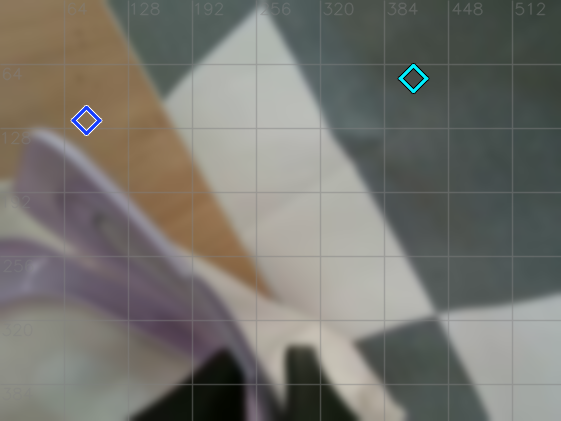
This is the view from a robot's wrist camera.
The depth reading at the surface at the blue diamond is 0.240 metres.
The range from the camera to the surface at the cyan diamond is 0.165 metres.
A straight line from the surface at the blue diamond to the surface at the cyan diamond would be 0.159 metres long.
